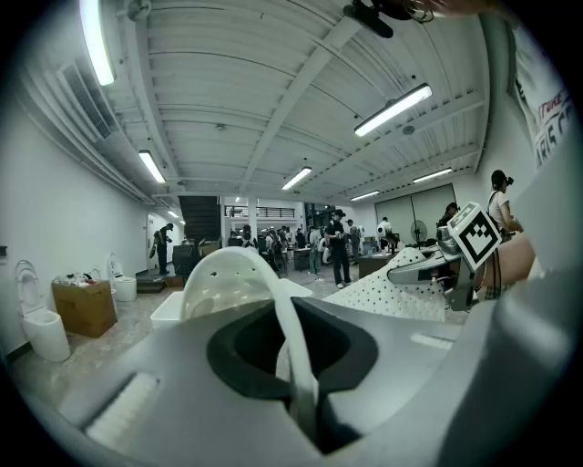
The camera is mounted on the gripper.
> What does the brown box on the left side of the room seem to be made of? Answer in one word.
Cardboard
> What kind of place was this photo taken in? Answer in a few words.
A large, busy indoor room
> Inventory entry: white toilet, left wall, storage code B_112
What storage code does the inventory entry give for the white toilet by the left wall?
The inventory entry gives the storage code as B_112.
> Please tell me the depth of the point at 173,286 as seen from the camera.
About 308cm
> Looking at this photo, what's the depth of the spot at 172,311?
About 105cm
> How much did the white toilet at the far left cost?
The photo doesn't show what the toilet cost, so I can't tell.
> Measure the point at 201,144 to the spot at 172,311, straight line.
About 269cm
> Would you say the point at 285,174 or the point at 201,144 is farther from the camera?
The point at 285,174
